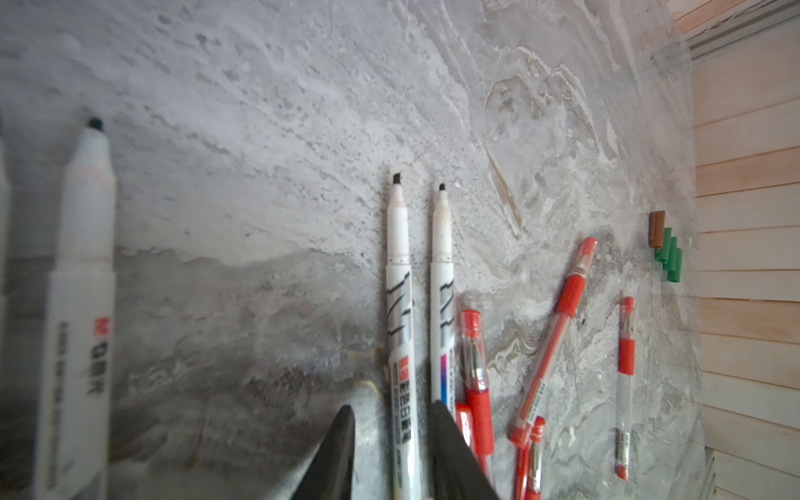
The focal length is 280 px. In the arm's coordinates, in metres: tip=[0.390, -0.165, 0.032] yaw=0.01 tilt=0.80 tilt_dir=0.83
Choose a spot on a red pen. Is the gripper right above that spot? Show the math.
Red pen: pixel (479, 401)
Going straight down, the gripper lands at: (372, 400)
Error right in the image ≈ 0.053 m
Error up in the image ≈ -0.011 m
Image right, in the arm's axes = (cos(yaw), sin(yaw)) = (cos(0.01), sin(0.01)) = (1.000, 0.010)
Image up, in the arm's axes = (-sin(yaw), cos(yaw)) = (-0.010, 1.000)
Move = error right * image right + error up * image up = 0.053 * (1.000, 0.010) + (-0.011) * (-0.010, 1.000) = (0.053, -0.010) m
Target = tip + move = (0.390, -0.165) + (0.053, -0.010) = (0.443, -0.175) m
Distance to move = sqrt(0.053^2 + (-0.010)^2) = 0.054 m
Lined up (within 0.02 m)? 0.054 >= 0.02, so no
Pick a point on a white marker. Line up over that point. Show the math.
White marker: pixel (79, 323)
Going straight down, the gripper lands at: (372, 400)
Error right in the image ≈ -0.077 m
Error up in the image ≈ 0.034 m
Image right, in the arm's axes = (cos(yaw), sin(yaw)) = (cos(0.01), sin(0.01)) = (1.000, 0.010)
Image up, in the arm's axes = (-sin(yaw), cos(yaw)) = (-0.010, 1.000)
Move = error right * image right + error up * image up = -0.077 * (1.000, 0.010) + 0.034 * (-0.010, 1.000) = (-0.077, 0.033) m
Target = tip + move = (0.390, -0.165) + (-0.077, 0.033) = (0.313, -0.132) m
Distance to move = sqrt((-0.077)^2 + 0.033^2) = 0.084 m
Lined up before moving (within 0.02 m)? 0.084 >= 0.02, so no
